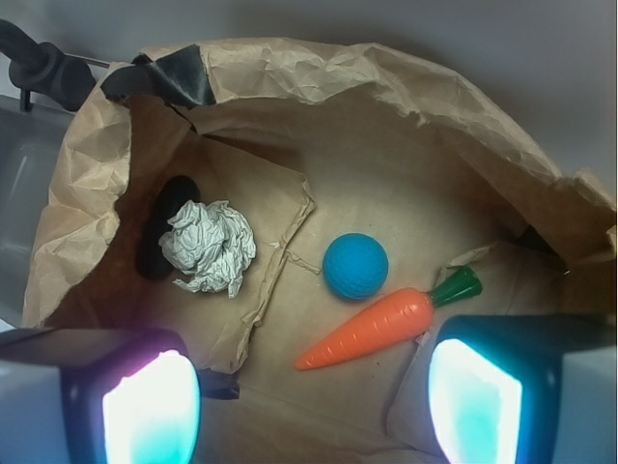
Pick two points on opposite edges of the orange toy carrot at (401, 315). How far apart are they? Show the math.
Actual size ≈ 12.5 cm
Opposite edges: (295, 364), (479, 280)
Size in pixels = √((479 − 295)² + (364 − 280)²) = 202 px
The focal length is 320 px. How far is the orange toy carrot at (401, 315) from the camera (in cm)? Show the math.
Depth = focal length × actual size / size in pixels = 320 × 12.5 / 202 = 19.8 cm
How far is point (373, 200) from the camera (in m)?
0.217
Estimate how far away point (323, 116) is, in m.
0.194
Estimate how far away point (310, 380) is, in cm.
20.9
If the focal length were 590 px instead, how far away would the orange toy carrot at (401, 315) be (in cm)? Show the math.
Depth = focal length × actual size / size in pixels = 590 × 12.5 / 202 = 36.5 cm
